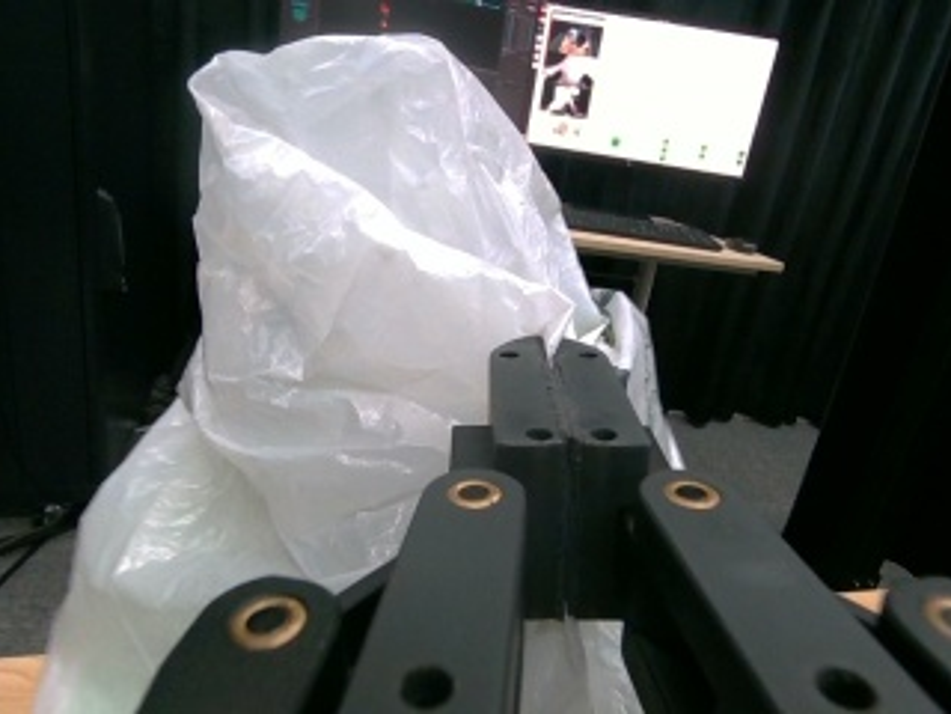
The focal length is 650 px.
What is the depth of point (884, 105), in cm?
213.7
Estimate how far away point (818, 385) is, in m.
2.504
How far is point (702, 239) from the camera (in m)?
1.570
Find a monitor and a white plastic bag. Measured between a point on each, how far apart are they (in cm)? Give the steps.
Monitor: pixel (652, 84), depth ~ 164.3 cm
White plastic bag: pixel (387, 260), depth ~ 12.2 cm
Gap in the image plane ~ 82.1 cm
Depth gap = 164.3 - 12.2 = 152.1 cm
Straight-line distance = sqrt(gap in the image plane**2 + depth gap**2) = sqrt(82.1**2 + 152.1**2) = 172.8 cm
